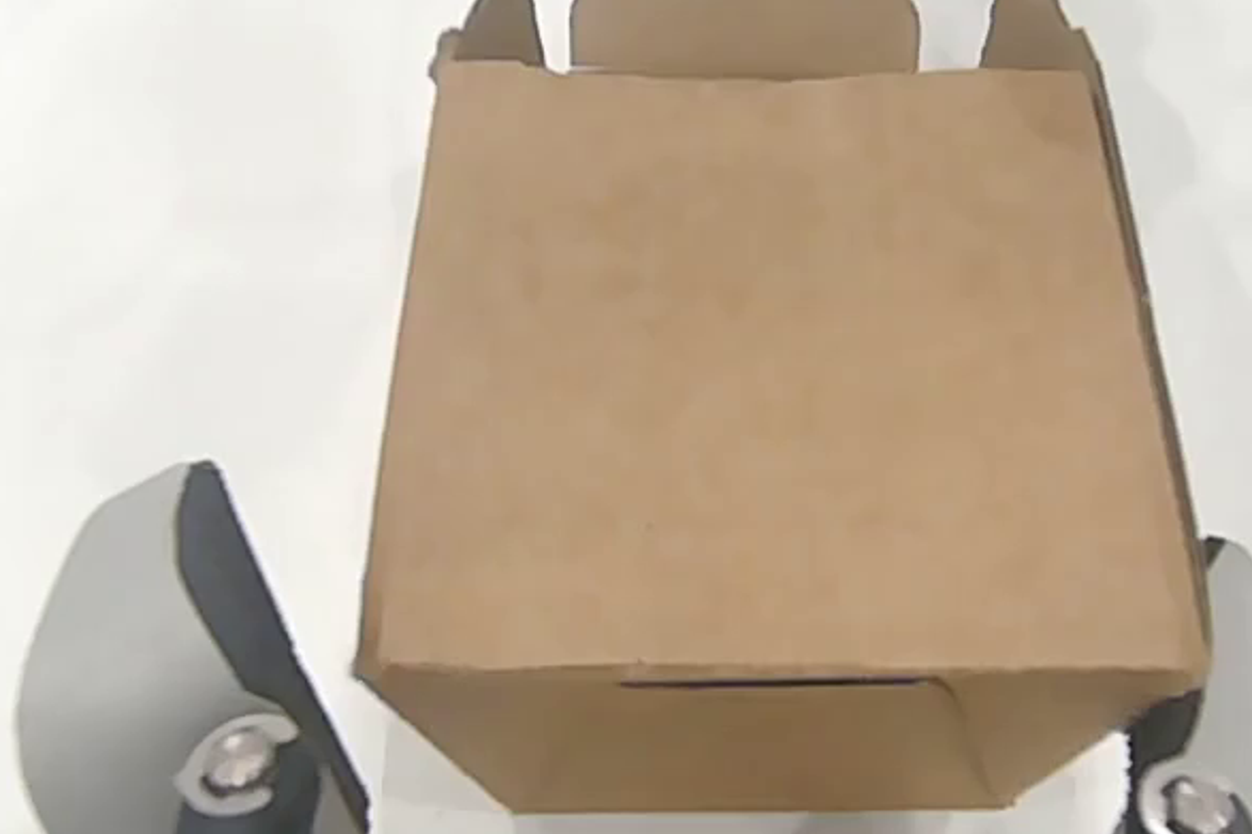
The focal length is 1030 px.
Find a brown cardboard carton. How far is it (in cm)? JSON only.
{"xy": [777, 476], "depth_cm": 10.5}
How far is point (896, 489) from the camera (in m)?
0.104
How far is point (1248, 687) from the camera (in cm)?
10.0
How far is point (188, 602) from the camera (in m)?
0.093
